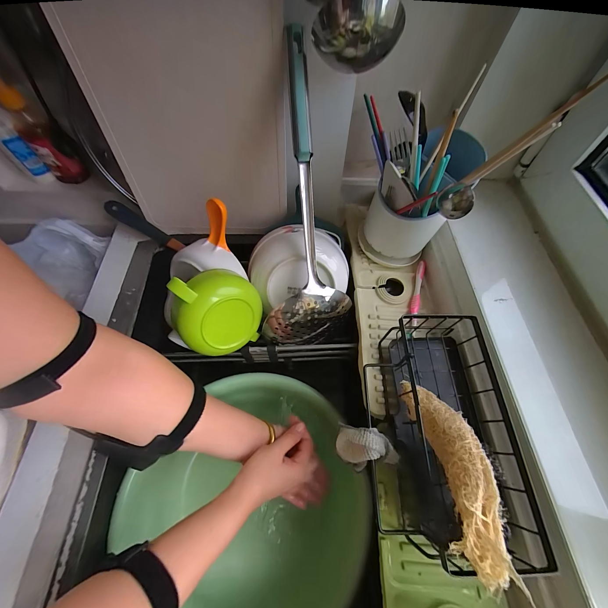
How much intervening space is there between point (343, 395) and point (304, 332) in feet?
1.346

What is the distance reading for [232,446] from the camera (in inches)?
13.46

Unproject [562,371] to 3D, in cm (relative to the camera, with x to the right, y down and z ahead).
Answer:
(44.7, 11.7, 46.2)

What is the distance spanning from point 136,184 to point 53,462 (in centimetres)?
39.9

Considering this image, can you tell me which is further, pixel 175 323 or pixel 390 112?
pixel 390 112

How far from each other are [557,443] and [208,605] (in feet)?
1.986

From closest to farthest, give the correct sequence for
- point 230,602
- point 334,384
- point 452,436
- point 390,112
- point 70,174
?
1. point 452,436
2. point 230,602
3. point 390,112
4. point 70,174
5. point 334,384

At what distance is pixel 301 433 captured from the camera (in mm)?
386

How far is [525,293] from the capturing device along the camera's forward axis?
468 millimetres

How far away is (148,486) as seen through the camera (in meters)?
0.370

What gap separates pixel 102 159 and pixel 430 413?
56.3 centimetres

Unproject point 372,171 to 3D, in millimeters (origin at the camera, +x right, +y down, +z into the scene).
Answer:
(125, -242, 488)

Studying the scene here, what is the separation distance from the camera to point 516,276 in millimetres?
464

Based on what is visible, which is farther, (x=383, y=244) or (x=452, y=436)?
(x=383, y=244)

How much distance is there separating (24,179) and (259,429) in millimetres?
661

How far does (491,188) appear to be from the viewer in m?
0.485

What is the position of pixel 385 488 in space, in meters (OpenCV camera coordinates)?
(0.098, 0.221, 0.321)

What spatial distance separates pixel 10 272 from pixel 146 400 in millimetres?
148

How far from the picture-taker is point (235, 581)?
0.412 meters

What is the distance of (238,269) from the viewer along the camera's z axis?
1.333ft

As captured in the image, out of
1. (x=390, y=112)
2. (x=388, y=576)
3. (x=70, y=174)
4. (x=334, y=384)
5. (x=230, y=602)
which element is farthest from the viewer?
(x=334, y=384)

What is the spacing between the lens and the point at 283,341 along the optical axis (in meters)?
0.419

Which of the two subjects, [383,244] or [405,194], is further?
[383,244]
